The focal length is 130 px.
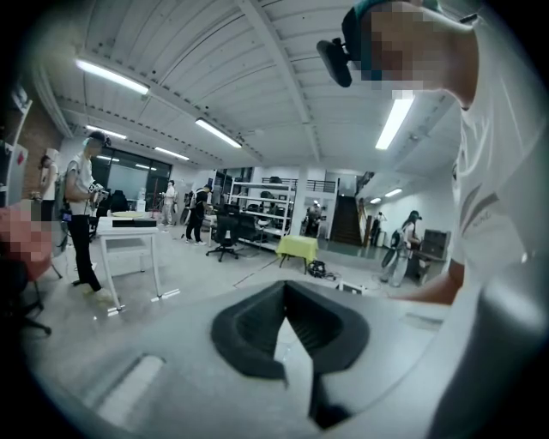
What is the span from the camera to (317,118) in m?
1.976

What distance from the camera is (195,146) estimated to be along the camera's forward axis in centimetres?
337.4

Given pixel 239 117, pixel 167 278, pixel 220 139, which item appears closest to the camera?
pixel 167 278

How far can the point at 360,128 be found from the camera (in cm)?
191.3

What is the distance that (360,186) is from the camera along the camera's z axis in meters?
4.922

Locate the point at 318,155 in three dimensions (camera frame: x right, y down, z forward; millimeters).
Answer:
(1023, -1628, 3095)

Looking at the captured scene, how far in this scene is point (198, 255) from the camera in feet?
7.824

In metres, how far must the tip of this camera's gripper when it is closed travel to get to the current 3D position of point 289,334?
1.423

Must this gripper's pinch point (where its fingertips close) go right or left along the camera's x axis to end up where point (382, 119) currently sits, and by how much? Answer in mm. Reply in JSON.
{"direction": "right", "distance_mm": 1701}

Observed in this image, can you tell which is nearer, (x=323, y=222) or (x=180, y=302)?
(x=180, y=302)

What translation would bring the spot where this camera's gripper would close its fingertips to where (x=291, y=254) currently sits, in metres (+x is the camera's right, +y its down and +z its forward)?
(0.223, 0.647, 2.328)

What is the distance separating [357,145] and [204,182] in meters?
5.915

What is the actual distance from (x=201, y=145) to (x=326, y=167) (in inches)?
151.66

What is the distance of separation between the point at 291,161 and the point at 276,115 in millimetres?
1741

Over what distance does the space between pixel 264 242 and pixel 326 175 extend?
420.7 centimetres

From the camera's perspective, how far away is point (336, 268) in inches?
114.89

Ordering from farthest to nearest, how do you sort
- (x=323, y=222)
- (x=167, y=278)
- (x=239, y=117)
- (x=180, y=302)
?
(x=323, y=222)
(x=239, y=117)
(x=167, y=278)
(x=180, y=302)

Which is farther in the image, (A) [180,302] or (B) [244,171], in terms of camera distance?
(B) [244,171]

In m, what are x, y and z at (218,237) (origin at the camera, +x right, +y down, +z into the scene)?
(-1.179, 0.385, 2.352)

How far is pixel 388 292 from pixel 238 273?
2899 millimetres

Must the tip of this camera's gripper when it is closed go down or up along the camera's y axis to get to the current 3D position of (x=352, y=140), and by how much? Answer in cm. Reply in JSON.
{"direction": "up", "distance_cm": 175.9}

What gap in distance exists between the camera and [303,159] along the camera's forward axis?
11.796 feet

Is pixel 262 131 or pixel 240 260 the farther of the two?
pixel 240 260

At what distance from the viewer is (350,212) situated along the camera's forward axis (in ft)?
17.305

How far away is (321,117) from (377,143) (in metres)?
1.080

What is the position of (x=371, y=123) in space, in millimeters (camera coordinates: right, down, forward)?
(1603, -1668, 1671)

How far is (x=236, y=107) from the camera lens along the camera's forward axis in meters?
1.903
